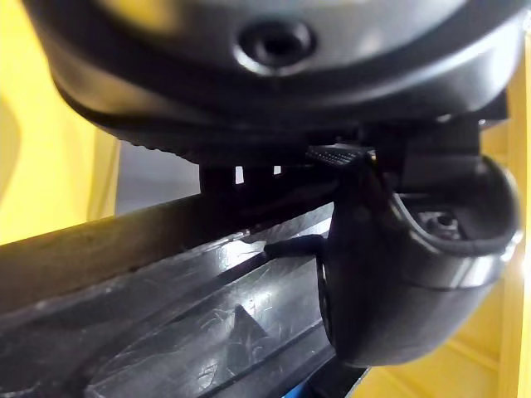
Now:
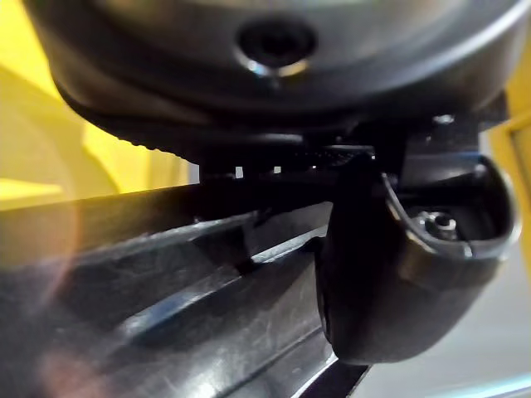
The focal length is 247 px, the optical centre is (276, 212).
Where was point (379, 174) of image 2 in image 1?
on the gripper
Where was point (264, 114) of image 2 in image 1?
on the gripper
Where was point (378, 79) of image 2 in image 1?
moved
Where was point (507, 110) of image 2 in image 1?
on the gripper
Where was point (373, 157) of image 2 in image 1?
on the gripper
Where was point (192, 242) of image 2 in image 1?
[124, 256]
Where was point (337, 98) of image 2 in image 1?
on the gripper
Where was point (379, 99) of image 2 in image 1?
on the gripper
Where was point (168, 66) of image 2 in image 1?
on the gripper
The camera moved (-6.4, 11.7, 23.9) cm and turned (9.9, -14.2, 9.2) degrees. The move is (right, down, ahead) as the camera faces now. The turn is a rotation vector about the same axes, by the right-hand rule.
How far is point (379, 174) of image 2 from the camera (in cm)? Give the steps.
Same point in image 1: it moves with the camera, so can't triangulate
Estimated depth ≈ 5.6 cm
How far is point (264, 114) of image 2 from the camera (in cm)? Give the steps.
Same point in image 1: it moves with the camera, so can't triangulate
Estimated depth ≈ 5.3 cm
